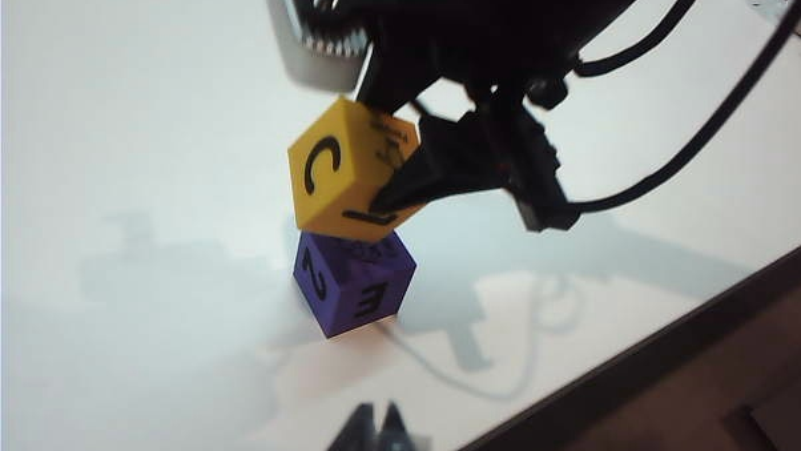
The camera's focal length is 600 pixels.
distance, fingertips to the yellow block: 8 inches.
